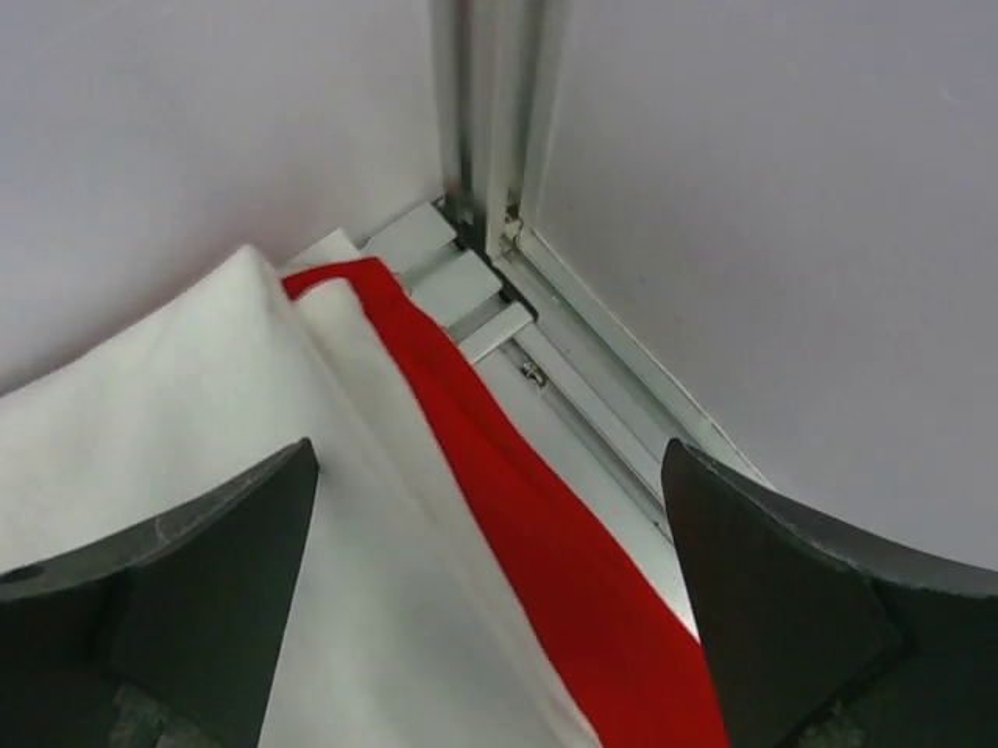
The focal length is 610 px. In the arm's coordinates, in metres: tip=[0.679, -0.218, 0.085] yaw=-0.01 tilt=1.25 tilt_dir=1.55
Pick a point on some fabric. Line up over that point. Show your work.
Fabric: at (465, 608)
Going straight down, the gripper lands at: (485, 489)
Gap right in the picture ≈ -0.006 m
Gap up in the picture ≈ -0.034 m
Picture right, in the arm's axes = (cos(yaw), sin(yaw)) = (cos(-0.01), sin(-0.01)) = (1.000, -0.010)
Picture up, in the arm's axes = (-sin(yaw), cos(yaw)) = (0.010, 1.000)
Move = gap right × picture right + gap up × picture up = -0.006 × (1.000, -0.010) + (-0.034) × (0.010, 1.000) = (-0.006, -0.034) m
New position = tip + move = (0.679, -0.218) + (-0.006, -0.034) = (0.673, -0.252) m
Length of the move = √((-0.006)² + (-0.034)²) = 0.035 m
Already lined up (within 0.02 m)? 0.035 ≥ 0.02, so no
